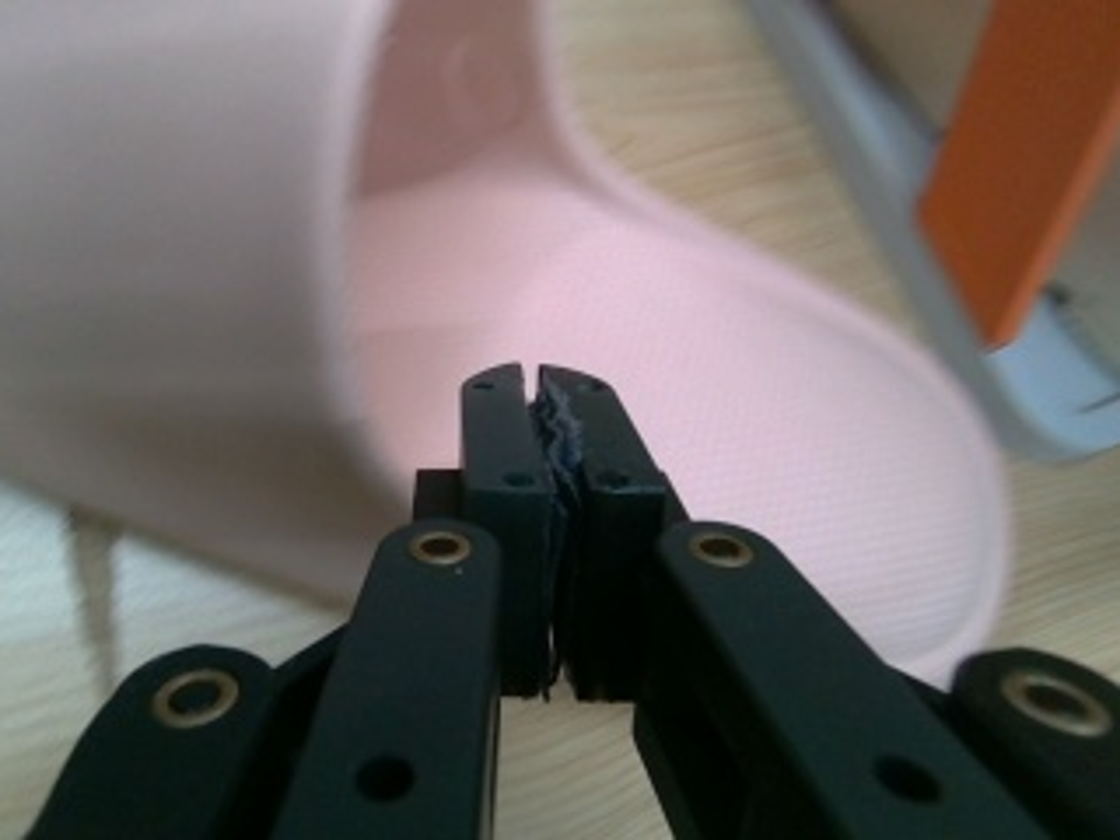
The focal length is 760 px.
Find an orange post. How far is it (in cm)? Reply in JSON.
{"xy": [1069, 54], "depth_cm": 14.8}
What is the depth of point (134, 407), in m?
0.10
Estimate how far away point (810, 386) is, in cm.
14.7
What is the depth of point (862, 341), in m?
0.15
